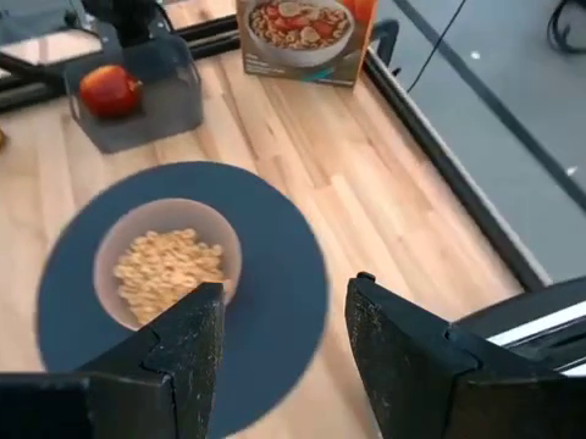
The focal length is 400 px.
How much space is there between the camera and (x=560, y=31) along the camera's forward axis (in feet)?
7.210

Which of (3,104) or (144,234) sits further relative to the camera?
(3,104)

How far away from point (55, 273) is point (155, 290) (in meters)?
0.164

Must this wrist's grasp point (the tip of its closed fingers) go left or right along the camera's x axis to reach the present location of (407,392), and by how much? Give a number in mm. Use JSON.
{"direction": "right", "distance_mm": 22}

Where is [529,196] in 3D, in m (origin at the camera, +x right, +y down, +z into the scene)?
(0.942, -0.090, 1.680)

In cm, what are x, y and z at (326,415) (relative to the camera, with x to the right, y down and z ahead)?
(3.7, 22.0, 44.5)

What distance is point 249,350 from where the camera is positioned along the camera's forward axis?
470 millimetres

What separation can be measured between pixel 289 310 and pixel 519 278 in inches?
11.91

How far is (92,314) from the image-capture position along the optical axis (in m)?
0.477

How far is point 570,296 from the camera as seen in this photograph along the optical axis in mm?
362

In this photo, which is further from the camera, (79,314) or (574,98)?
(574,98)

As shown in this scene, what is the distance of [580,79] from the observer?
203.5cm

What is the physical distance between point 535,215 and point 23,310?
1.744 meters

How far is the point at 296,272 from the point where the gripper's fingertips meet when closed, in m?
0.417

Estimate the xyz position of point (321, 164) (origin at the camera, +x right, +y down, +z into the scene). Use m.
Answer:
(0.042, -0.086, 0.617)

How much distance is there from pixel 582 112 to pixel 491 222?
5.824ft

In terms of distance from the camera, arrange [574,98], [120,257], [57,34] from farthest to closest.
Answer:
1. [574,98]
2. [57,34]
3. [120,257]

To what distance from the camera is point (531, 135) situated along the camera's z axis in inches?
72.60

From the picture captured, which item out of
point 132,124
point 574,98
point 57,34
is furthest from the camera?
point 574,98

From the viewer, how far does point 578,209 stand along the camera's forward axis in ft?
5.461

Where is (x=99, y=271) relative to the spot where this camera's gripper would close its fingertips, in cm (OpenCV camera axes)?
(-22.8, 4.2, 33.4)

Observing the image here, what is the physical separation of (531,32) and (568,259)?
1.322m

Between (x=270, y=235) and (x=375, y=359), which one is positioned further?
(x=270, y=235)

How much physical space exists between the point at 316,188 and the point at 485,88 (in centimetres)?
173.5

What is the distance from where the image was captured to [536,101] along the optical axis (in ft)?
6.387

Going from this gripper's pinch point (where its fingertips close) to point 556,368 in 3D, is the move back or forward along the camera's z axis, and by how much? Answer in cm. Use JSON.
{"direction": "forward", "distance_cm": 22.5}

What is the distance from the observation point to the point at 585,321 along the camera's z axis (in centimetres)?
35.4
